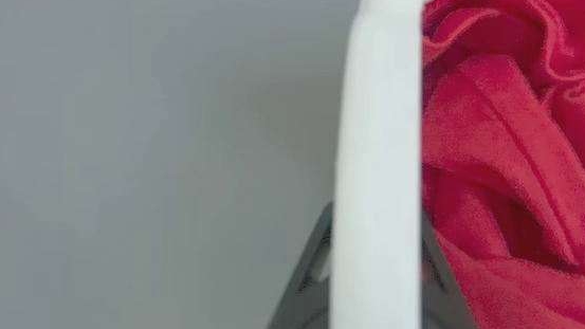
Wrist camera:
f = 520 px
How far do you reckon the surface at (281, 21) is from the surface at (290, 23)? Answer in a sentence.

The distance of the surface at (281, 21) from the surface at (290, 23) is about 4 mm.

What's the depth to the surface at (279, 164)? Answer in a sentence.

Looking through the camera, the surface at (279, 164) is about 223 mm away.

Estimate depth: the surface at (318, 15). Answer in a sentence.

Measured from the camera, the surface at (318, 15) is 230 mm away.

